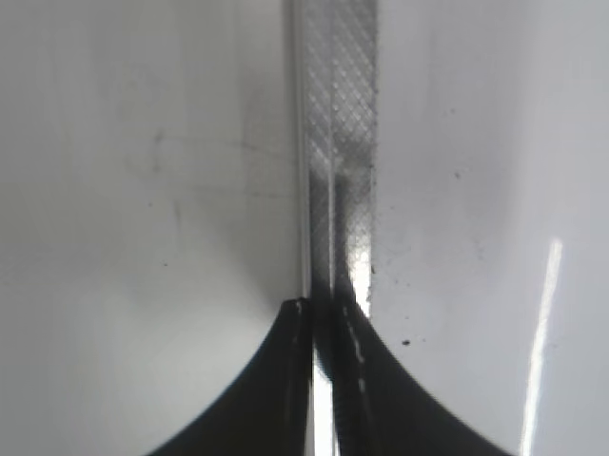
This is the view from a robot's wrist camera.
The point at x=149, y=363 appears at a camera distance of 12.6 cm.
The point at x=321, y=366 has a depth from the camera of 10.7 cm.
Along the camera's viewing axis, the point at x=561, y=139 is 11.8 cm out.
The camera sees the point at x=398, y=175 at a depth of 11.7 cm.
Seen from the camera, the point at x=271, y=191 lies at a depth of 11.6 cm.
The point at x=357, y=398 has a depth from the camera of 7.6 cm.
